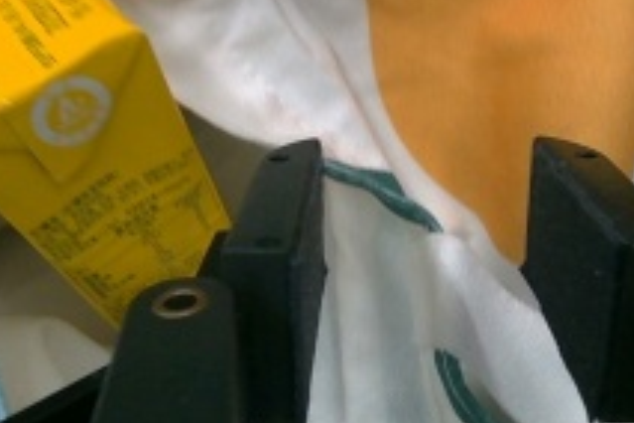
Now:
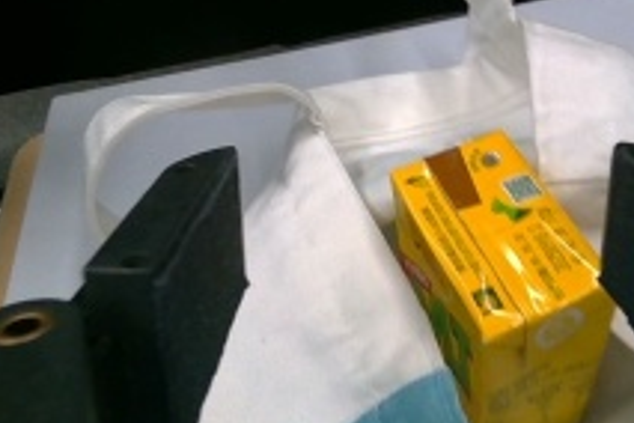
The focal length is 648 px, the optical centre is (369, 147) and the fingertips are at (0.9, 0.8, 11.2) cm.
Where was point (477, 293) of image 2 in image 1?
out of view
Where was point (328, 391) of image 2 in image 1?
out of view
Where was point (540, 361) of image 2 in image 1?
[79, 168]
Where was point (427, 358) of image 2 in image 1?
out of view
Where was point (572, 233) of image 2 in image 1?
out of view
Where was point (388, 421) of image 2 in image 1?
out of view
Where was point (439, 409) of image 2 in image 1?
out of view
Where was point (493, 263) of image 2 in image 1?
out of view
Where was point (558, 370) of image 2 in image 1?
[136, 181]
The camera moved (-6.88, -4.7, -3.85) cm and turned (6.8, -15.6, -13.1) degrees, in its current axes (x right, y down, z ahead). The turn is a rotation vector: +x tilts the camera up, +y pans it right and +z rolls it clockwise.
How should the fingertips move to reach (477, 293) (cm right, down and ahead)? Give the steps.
Same point in image 1: out of view, so can't triangulate
Estimated depth: about 16.6 cm
Right of the camera = (x - centre x) * depth / focal length = (477 - 369) * 16.6 / 648 = 2.8 cm
Down from the camera = (y - centre y) * depth / focal length = (293 - 147) * 16.6 / 648 = 3.7 cm
Offset = (right, down, depth) - fingertips = (2.8, 3.7, 16.6) - (0.9, 0.8, 11.2) = (1.9, 2.9, 5.4) cm
Between the fingers? no
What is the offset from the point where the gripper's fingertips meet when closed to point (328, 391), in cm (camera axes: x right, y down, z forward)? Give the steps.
Same point in image 1: out of view, so can't triangulate
Estimated depth: about 18.4 cm
Right of the camera = (x - centre x) * depth / focal length = (328 - 369) * 18.4 / 648 = -1.2 cm
Down from the camera = (y - centre y) * depth / focal length = (391 - 147) * 18.4 / 648 = 6.9 cm
Offset = (right, down, depth) - fingertips = (-1.2, 6.9, 18.4) - (0.9, 0.8, 11.2) = (-2.1, 6.1, 7.2) cm
Between the fingers? no
